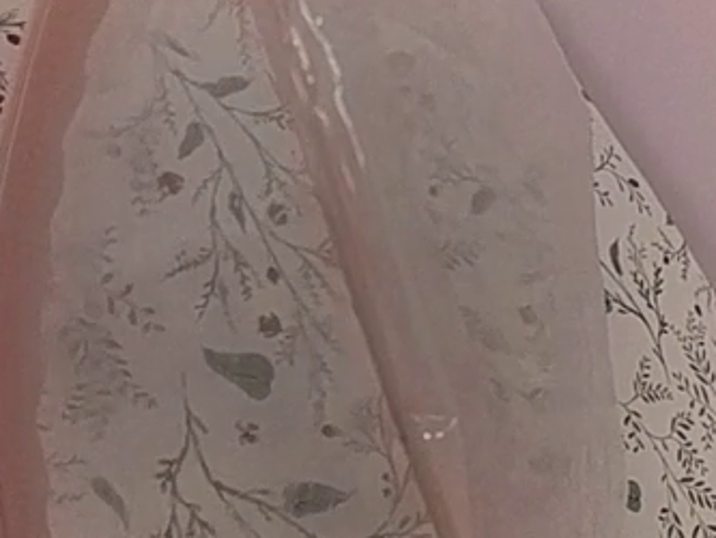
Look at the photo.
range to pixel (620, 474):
15.0 in
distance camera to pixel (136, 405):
10.9 in
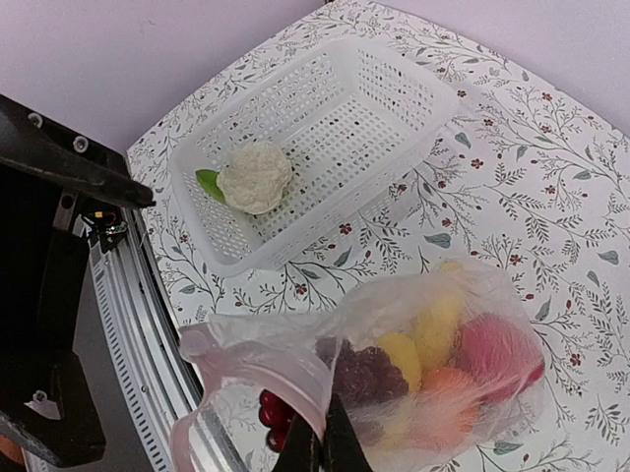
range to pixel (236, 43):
29.8 in
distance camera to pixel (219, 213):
17.8 in
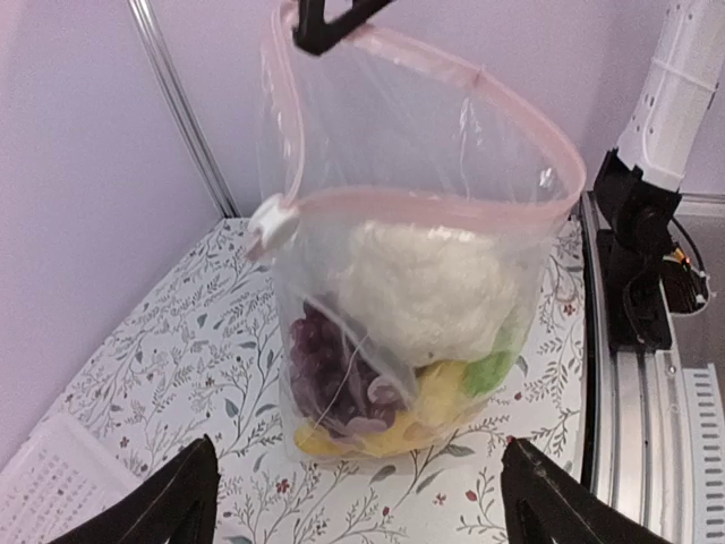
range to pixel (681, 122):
9.0 in
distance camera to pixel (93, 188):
22.2 in
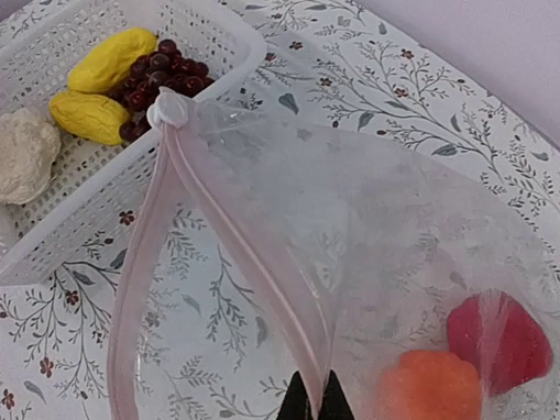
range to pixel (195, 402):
11.0 in
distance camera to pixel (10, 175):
12.0 in
